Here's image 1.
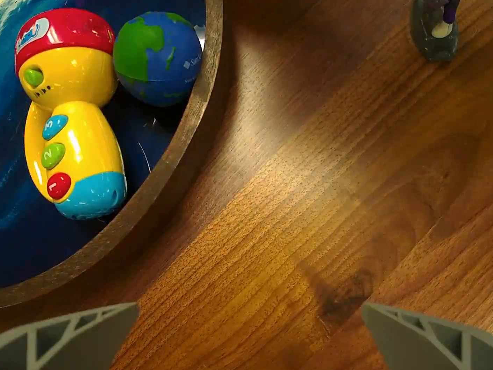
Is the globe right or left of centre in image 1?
left
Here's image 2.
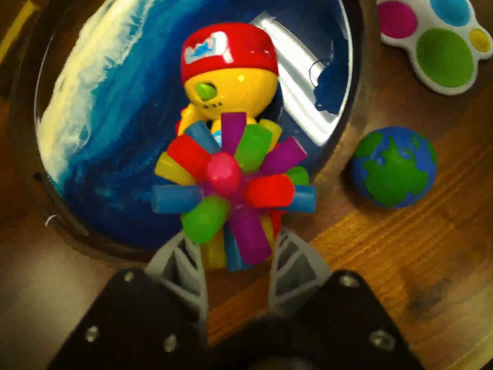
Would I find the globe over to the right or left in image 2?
right
